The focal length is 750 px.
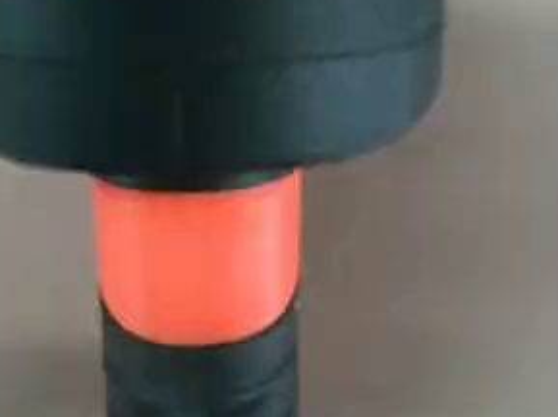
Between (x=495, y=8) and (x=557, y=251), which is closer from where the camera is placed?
(x=495, y=8)

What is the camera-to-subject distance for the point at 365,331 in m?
0.203

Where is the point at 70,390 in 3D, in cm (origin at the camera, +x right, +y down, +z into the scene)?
(-5.8, 5.0, 20.4)

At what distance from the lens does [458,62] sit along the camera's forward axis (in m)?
0.180

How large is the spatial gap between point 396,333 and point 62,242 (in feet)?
0.302

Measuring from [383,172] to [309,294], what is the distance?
0.038 m

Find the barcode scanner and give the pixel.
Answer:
[188, 10]

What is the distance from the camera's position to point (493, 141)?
0.615ft

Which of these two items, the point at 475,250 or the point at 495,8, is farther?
the point at 475,250

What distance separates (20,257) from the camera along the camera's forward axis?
0.190m

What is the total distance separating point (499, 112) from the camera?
0.607 ft

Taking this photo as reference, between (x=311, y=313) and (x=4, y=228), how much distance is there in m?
0.082

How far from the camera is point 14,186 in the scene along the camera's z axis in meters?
0.184

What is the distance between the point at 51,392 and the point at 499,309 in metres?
0.125

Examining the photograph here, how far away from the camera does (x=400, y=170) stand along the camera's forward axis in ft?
0.618

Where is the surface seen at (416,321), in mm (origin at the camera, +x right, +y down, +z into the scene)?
(37, 31, 203)

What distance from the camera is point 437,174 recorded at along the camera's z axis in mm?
189
